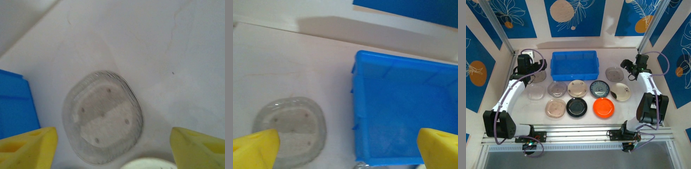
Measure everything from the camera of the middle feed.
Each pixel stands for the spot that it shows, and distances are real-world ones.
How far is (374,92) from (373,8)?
240mm

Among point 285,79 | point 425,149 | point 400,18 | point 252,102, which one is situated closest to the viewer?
point 425,149

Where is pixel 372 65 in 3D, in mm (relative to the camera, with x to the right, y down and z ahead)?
(70, -50, 366)

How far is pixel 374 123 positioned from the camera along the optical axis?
0.343 meters

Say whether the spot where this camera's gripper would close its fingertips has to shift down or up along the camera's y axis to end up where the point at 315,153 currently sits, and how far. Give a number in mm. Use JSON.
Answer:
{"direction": "down", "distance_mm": 109}

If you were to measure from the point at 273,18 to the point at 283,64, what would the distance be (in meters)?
0.156

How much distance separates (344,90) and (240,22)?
384 millimetres

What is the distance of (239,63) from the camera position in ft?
1.157

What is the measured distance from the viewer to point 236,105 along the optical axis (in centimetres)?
30.1

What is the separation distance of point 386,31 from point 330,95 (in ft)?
0.945

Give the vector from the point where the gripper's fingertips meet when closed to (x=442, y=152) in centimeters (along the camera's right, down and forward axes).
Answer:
(4.8, 0.0, -2.3)

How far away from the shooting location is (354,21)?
0.426 m

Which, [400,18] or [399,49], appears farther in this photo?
[399,49]

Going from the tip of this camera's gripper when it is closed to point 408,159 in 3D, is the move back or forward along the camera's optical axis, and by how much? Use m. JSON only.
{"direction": "forward", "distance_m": 0.132}

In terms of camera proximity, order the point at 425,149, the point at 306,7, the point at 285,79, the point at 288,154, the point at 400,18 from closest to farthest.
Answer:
the point at 425,149, the point at 288,154, the point at 285,79, the point at 306,7, the point at 400,18

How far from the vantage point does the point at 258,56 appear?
14.80 inches

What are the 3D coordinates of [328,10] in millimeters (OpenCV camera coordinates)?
(-51, -214, 398)

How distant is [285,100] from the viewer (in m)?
0.330

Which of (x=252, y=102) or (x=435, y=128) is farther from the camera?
(x=435, y=128)

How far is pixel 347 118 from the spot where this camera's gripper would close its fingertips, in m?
0.252

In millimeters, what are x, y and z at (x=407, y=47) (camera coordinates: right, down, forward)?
(232, -139, 513)

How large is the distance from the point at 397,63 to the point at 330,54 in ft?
0.662

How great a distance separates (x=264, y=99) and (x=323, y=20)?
0.281m

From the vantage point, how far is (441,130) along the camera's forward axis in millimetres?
376

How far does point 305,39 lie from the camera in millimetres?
444

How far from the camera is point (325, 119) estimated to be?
32.8cm

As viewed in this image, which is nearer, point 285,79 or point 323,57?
point 285,79
